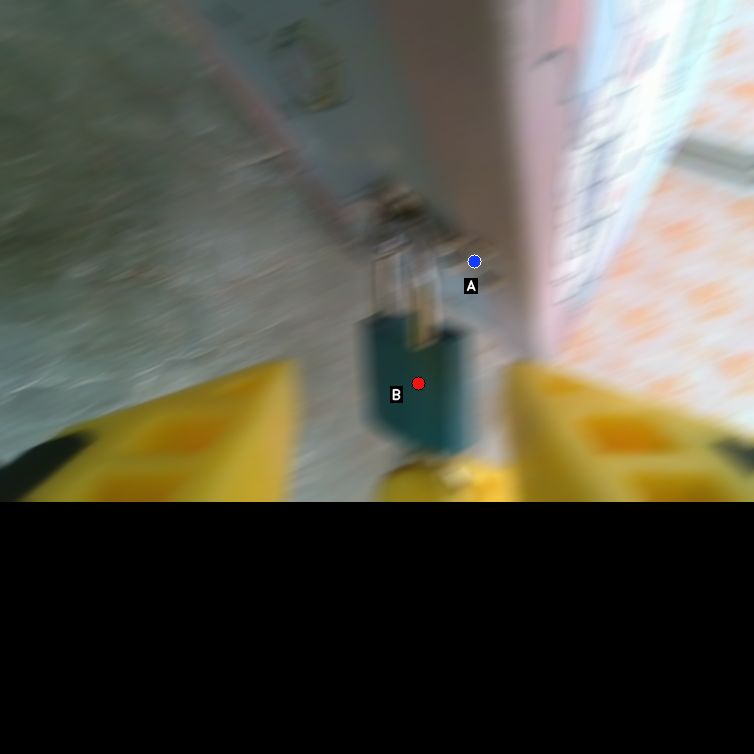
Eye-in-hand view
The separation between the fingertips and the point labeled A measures 3 centimetres.
